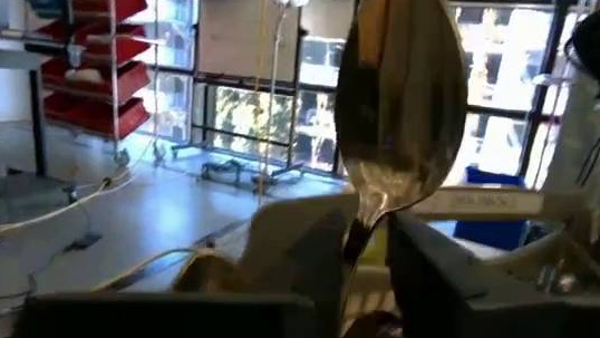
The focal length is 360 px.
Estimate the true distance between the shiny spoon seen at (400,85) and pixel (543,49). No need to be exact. approx. 3.1 meters
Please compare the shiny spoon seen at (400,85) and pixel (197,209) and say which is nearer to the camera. the shiny spoon seen at (400,85)
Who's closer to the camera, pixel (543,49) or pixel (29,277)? pixel (29,277)
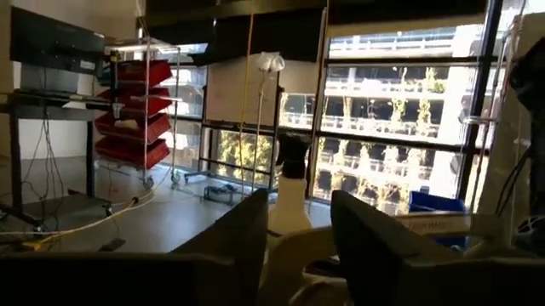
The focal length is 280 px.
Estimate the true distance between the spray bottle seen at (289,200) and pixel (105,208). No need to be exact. approx. 2.4 meters
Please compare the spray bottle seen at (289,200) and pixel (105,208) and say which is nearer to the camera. the spray bottle seen at (289,200)
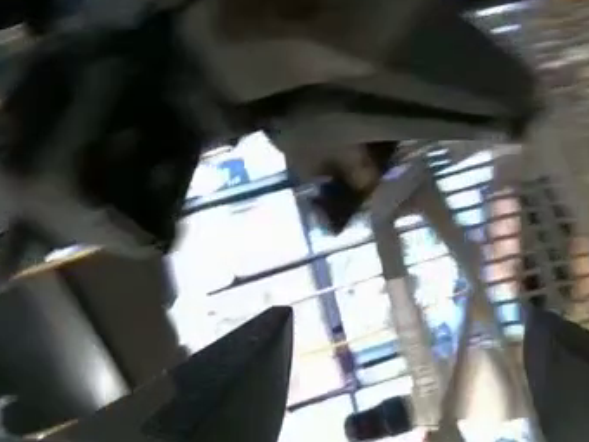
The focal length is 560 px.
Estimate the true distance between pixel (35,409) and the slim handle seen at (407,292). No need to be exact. approx. 3.5 meters
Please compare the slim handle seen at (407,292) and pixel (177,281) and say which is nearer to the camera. the slim handle seen at (407,292)
